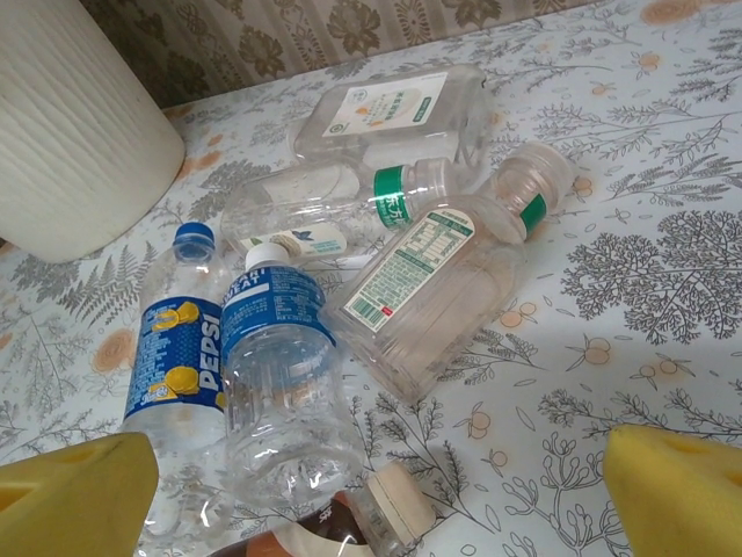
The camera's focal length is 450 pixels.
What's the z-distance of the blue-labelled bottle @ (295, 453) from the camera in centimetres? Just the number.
20.1
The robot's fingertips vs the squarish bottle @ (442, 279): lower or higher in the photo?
lower
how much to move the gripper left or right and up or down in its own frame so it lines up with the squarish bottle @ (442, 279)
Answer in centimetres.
right 3.2, down 2.1
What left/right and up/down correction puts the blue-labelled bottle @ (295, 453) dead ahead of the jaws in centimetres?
left 3.6, down 8.4
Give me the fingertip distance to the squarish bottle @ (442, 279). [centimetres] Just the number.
13.3
